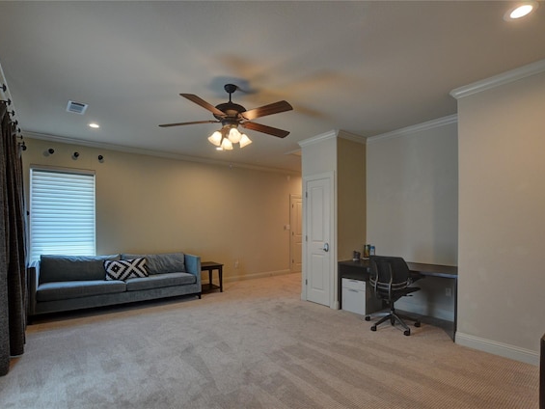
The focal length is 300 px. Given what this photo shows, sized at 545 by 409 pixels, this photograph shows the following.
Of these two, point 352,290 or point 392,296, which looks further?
point 352,290

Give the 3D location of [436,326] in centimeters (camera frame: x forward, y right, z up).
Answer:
(387, 207, -154)

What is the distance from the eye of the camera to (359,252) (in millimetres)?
4986

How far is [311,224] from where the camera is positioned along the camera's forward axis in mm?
5123

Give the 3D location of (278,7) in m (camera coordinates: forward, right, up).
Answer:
(1.97, 0.04, 1.28)

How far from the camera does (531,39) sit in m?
2.36

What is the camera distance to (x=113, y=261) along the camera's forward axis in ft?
16.1

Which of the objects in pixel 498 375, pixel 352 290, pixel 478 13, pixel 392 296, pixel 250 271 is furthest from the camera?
pixel 250 271

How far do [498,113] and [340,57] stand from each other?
1750 mm

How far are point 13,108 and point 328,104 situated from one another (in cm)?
383

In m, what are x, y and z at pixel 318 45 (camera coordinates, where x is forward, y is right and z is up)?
(2.40, 0.36, 1.25)

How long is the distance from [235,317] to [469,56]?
12.8 ft

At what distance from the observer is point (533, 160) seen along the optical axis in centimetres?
282

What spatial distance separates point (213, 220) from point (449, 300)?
177 inches

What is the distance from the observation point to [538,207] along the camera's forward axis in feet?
9.09

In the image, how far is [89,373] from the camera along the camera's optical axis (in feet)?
8.66

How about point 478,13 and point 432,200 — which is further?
point 432,200

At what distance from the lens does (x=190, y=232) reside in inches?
246

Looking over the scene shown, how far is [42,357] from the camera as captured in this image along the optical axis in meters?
2.95

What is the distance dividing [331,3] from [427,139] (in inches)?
122

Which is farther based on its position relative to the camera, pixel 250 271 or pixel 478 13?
pixel 250 271

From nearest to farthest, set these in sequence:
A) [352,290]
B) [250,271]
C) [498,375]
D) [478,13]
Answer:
[478,13] < [498,375] < [352,290] < [250,271]

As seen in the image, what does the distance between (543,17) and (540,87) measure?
3.02ft
